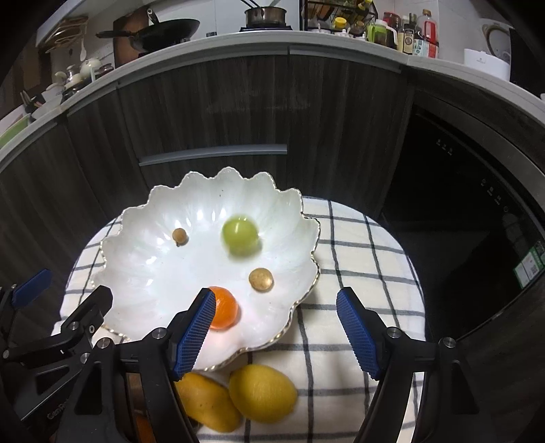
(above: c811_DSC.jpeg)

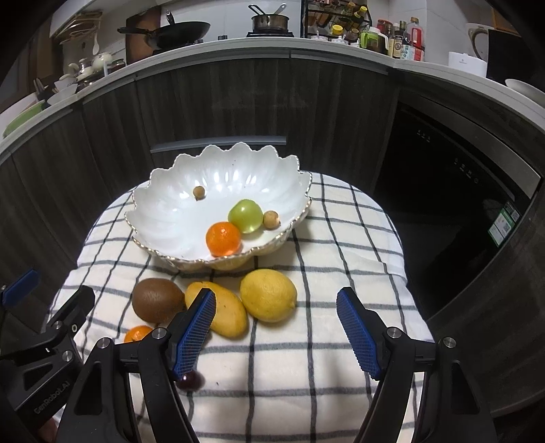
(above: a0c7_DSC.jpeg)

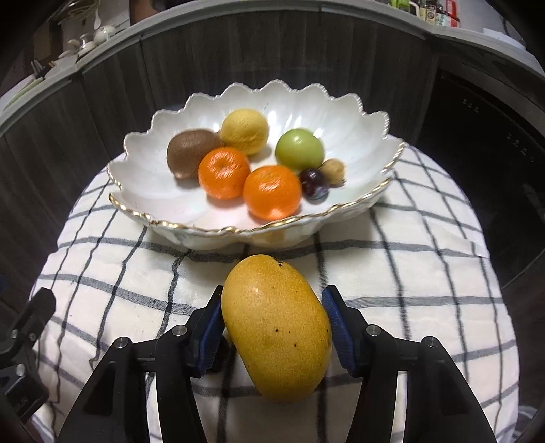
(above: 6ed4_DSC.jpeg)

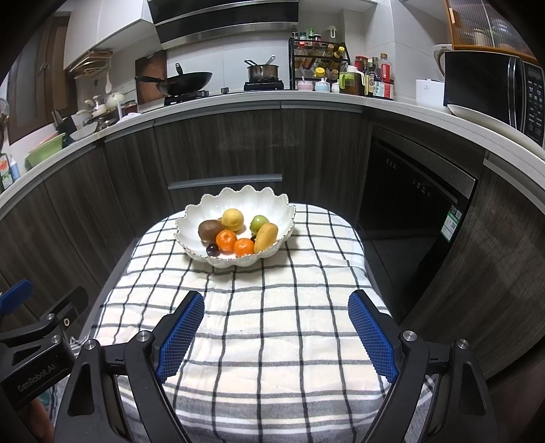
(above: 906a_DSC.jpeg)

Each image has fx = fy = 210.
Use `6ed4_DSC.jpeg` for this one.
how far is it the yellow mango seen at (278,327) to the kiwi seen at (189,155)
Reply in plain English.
I get 171 mm.
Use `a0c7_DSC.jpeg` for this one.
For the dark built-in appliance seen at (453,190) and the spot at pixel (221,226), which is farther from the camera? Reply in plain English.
The dark built-in appliance seen at (453,190), I'd say.
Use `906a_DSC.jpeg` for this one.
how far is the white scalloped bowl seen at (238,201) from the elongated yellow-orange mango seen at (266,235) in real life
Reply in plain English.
About 208 mm apart.
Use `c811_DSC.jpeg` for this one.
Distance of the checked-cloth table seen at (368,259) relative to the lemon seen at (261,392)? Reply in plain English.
Somewhere around 225 mm.
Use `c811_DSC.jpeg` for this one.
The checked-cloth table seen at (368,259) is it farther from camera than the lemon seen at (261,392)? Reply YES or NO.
YES
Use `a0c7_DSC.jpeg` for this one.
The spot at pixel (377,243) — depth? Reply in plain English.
Its depth is about 306 mm.
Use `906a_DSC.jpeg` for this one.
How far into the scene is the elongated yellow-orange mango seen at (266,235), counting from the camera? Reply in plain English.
425 mm, roughly.
